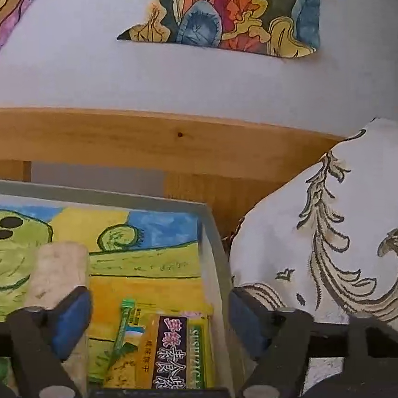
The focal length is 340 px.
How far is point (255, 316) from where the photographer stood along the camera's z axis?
0.319 feet

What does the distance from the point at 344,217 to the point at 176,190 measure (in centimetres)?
17.2

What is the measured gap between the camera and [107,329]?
0.610 feet

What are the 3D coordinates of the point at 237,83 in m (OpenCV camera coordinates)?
(0.046, -0.132, 0.384)

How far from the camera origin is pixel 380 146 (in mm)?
228

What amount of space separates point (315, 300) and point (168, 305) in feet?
0.316

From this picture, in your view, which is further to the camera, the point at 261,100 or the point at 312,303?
the point at 261,100

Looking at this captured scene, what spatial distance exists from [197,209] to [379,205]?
0.581ft

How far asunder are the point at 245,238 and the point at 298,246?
1.67 inches

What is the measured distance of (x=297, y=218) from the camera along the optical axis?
0.227 metres

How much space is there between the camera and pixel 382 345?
75 mm

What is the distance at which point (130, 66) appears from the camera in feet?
1.225

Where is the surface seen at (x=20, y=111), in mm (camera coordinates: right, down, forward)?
(-178, -91, 311)

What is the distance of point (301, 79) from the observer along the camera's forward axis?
38.7 cm

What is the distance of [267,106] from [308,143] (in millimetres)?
84

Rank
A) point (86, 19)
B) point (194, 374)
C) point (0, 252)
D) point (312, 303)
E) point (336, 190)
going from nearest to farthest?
1. point (194, 374)
2. point (312, 303)
3. point (336, 190)
4. point (0, 252)
5. point (86, 19)

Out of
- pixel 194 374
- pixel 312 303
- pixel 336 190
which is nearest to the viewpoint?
pixel 194 374

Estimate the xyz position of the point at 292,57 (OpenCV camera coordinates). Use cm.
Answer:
(11.5, -16.7, 38.2)

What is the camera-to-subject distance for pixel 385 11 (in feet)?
1.224

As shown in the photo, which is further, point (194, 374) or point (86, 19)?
point (86, 19)

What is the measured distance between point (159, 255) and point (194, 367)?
0.138 meters

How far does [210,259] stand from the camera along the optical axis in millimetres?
265

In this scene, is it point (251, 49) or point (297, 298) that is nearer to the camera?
point (297, 298)
